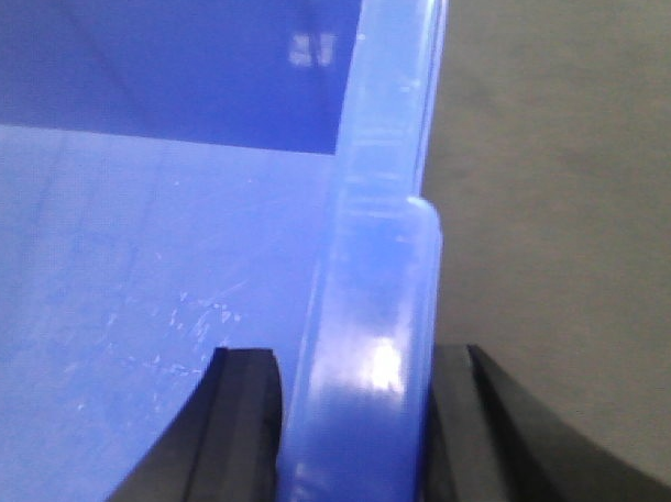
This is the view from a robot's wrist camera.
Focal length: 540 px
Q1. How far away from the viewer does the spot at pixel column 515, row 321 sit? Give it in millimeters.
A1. roughly 482 millimeters

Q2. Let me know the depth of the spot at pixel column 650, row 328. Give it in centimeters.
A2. roughly 45.5 centimeters

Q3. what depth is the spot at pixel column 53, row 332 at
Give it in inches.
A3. roughly 11.2 inches

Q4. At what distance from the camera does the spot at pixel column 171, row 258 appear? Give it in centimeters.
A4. roughly 29.2 centimeters

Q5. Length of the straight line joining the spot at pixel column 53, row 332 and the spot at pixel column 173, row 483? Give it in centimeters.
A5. roughly 24.4 centimeters

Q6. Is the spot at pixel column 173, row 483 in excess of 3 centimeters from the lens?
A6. yep

